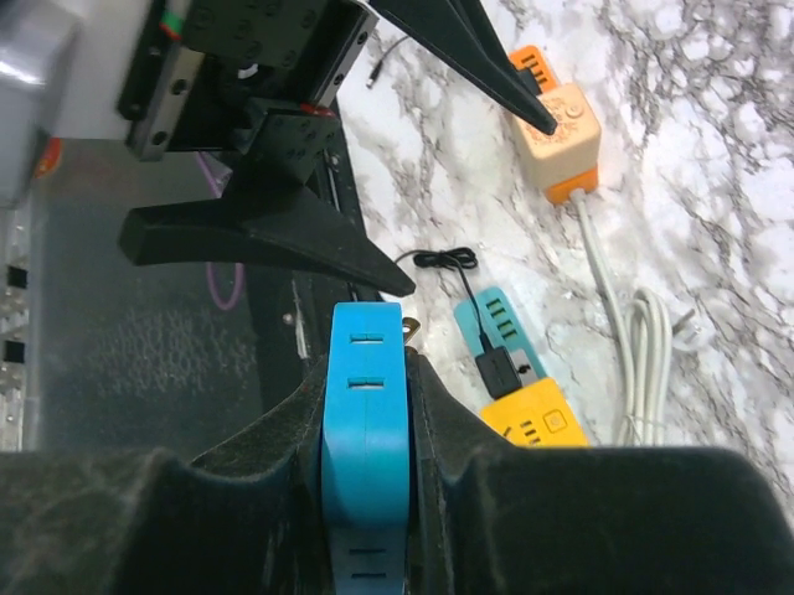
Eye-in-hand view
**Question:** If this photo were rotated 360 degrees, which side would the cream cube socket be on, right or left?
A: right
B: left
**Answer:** A

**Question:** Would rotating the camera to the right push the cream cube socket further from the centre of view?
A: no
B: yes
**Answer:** A

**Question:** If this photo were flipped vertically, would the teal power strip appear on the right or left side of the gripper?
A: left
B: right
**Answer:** B

